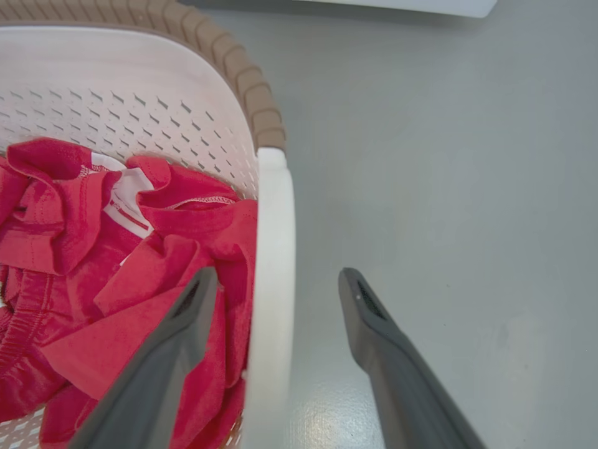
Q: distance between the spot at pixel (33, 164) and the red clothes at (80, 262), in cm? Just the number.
7.0
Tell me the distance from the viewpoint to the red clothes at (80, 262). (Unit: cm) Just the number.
18.1
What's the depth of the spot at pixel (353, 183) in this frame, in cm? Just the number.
21.5
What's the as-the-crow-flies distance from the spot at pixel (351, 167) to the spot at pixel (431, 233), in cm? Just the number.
6.8
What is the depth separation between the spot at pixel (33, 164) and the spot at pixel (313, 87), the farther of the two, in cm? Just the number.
5.6
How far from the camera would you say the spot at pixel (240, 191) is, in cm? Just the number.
19.5
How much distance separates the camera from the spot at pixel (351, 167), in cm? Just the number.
21.8
